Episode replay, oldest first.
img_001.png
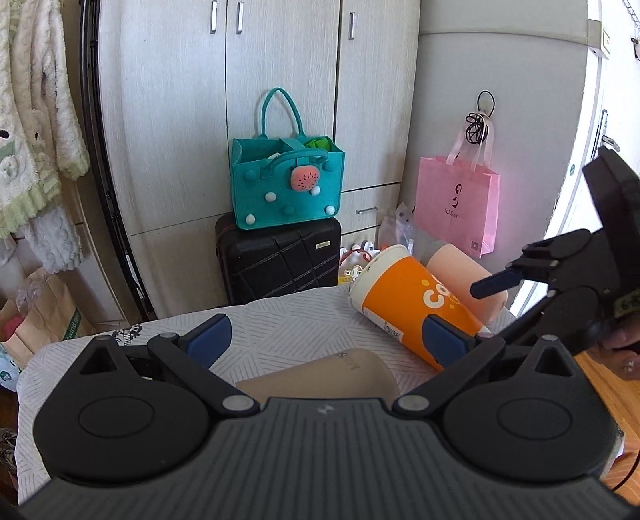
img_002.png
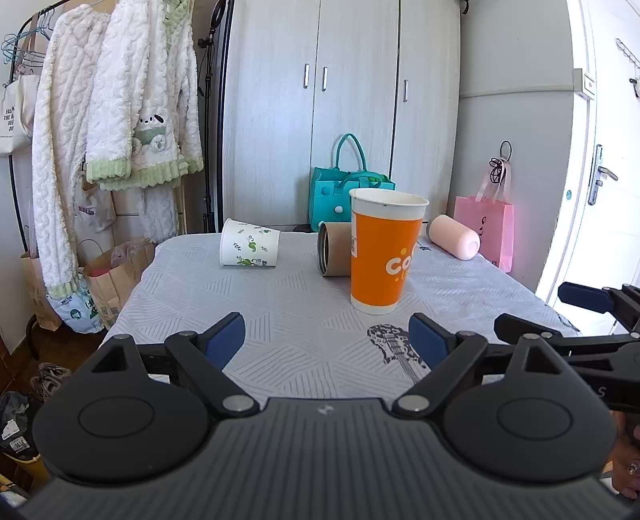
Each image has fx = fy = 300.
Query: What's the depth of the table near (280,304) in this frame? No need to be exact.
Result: 0.35 m
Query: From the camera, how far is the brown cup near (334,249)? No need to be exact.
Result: 0.39 m
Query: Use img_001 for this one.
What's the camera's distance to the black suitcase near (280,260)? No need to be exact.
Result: 0.81 m
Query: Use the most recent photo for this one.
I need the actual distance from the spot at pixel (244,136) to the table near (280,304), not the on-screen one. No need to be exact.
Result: 0.86 m
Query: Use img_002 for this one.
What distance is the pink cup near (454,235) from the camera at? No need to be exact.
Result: 0.52 m
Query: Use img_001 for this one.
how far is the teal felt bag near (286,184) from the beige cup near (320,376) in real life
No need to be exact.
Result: 0.60 m
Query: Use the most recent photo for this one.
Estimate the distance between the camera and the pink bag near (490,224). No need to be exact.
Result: 1.01 m
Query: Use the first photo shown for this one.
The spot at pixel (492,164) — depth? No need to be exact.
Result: 0.79 m
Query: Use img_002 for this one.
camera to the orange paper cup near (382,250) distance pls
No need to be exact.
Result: 0.31 m
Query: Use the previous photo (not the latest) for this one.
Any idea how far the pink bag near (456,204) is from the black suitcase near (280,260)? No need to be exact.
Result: 0.57 m
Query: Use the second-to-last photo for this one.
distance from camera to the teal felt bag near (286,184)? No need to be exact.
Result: 0.72 m
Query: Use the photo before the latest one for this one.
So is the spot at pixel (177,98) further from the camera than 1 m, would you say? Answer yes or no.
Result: no
